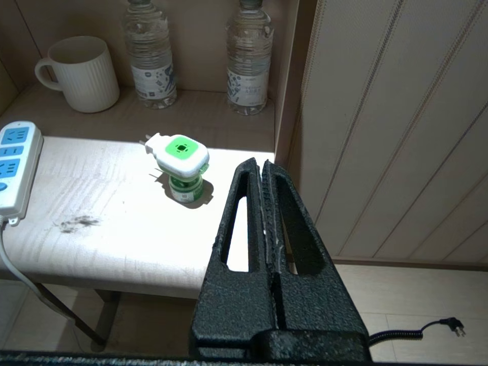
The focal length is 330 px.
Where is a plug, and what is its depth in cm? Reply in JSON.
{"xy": [451, 322], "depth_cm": 101.2}
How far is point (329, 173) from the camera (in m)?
0.747
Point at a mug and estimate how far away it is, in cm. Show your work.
Position in the image: (78, 59)
Edge pixels: (65, 38), (85, 112)
Size in the image = √((85 - 65)² + (112 - 38)²) = 77 px
Physical size ≈ 11.5 cm
Distance from the camera = focal length × physical size / size in the image = 330 × 11.5 / 77 = 49.3 cm
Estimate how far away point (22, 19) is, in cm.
52.0
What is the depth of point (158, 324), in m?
1.026
